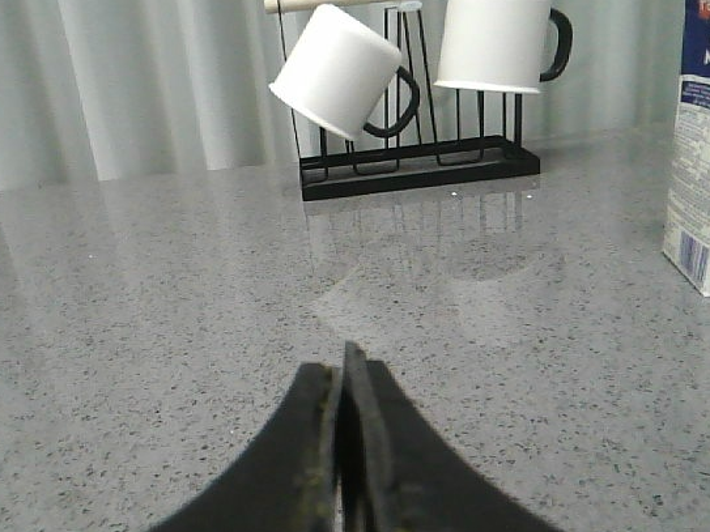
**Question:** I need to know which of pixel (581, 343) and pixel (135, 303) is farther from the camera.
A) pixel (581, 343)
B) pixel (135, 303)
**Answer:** B

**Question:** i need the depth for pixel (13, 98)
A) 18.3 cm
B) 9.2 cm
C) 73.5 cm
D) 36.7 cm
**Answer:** C

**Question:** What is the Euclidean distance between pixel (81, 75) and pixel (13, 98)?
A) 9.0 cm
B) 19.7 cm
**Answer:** A

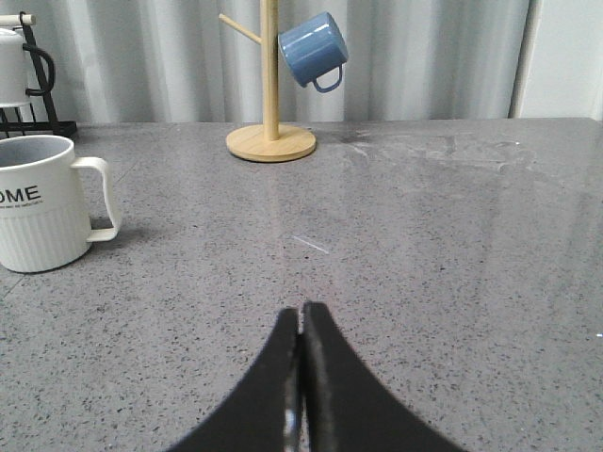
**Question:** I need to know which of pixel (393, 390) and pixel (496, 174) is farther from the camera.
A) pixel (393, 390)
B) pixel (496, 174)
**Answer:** B

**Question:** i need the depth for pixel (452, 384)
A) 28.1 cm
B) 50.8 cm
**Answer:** A

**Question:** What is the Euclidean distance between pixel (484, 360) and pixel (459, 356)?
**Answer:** 1.5 cm

